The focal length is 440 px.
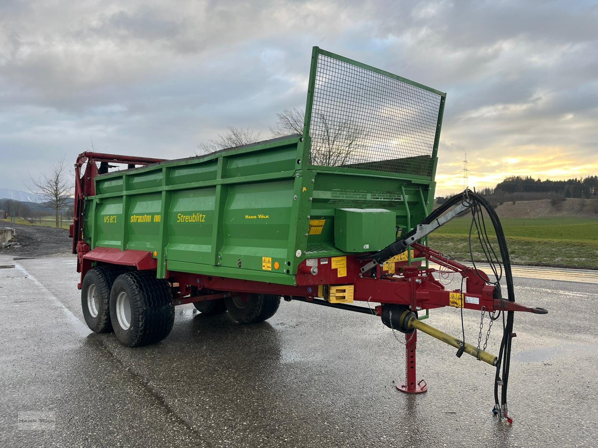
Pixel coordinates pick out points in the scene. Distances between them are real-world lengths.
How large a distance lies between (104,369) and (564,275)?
1163 centimetres

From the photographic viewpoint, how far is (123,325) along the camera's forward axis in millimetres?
5730

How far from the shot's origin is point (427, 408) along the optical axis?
3.78 metres

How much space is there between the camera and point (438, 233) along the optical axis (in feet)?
97.2

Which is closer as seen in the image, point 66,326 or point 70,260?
point 66,326

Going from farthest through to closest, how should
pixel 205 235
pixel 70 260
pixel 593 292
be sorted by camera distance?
pixel 70 260 > pixel 593 292 > pixel 205 235

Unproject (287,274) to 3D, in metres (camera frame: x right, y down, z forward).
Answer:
(-0.09, 0.41, 3.59)

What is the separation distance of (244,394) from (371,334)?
2.53 metres

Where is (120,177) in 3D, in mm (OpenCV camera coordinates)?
(-2490, -648, 6133)

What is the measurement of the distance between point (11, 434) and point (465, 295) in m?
3.72

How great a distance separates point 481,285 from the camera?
11.5ft

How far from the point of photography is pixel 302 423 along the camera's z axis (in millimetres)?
3531

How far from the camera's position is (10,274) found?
12922 mm

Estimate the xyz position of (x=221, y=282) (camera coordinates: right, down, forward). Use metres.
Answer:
(-0.85, 0.64, 4.85)

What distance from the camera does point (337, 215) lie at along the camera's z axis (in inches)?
156

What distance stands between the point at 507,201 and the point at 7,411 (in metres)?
51.3

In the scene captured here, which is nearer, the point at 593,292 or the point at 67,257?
the point at 593,292

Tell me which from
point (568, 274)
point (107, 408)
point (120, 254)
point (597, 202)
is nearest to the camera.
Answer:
point (107, 408)

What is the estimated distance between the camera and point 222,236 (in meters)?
4.38

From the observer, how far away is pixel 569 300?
327 inches

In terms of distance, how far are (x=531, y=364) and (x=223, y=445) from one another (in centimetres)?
354

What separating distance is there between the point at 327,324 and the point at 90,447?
403cm

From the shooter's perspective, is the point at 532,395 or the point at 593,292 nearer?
the point at 532,395
